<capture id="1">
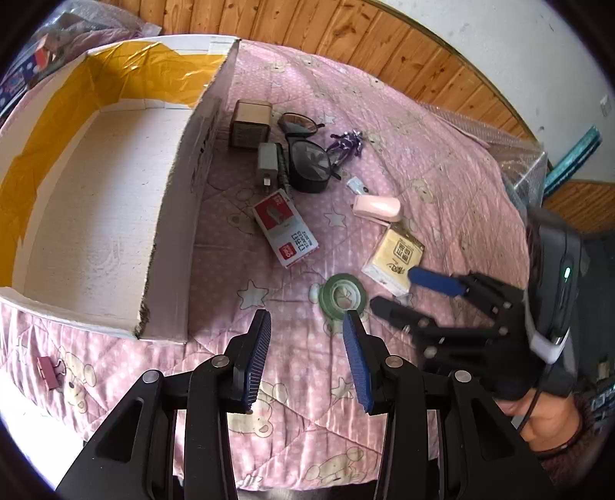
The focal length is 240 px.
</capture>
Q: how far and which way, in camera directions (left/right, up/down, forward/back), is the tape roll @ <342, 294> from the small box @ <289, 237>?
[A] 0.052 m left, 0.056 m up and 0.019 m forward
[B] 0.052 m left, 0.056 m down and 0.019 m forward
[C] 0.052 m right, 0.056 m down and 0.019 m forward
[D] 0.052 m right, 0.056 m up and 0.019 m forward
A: C
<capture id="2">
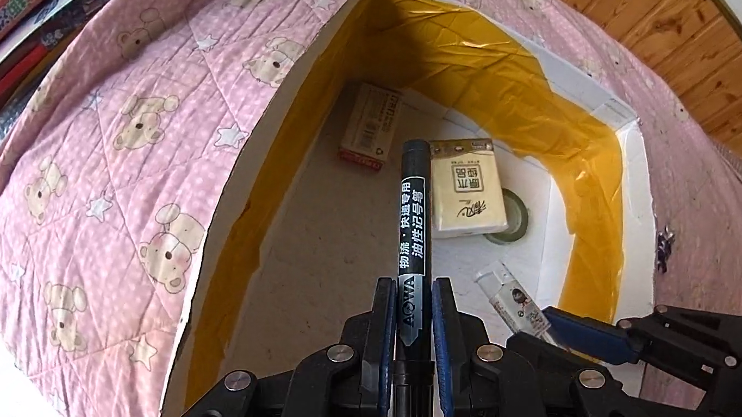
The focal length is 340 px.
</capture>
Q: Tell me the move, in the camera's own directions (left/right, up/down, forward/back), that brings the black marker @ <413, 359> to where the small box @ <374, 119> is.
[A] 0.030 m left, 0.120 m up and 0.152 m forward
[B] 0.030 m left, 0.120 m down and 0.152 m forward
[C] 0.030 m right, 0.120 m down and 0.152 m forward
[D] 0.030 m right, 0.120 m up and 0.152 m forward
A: A
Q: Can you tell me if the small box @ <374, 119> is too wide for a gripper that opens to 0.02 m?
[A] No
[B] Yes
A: B
